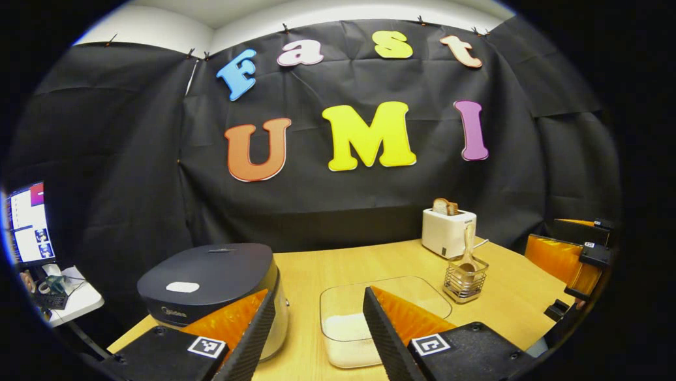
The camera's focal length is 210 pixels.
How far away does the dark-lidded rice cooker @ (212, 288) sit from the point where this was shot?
18 centimetres.
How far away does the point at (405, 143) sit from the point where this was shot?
74 centimetres.
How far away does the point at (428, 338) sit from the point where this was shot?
6 centimetres.
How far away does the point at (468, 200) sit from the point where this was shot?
73 centimetres.
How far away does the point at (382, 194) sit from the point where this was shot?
77 centimetres.
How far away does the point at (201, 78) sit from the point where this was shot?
83 centimetres.
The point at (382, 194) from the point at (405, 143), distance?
24 centimetres.
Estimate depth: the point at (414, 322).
8 centimetres.
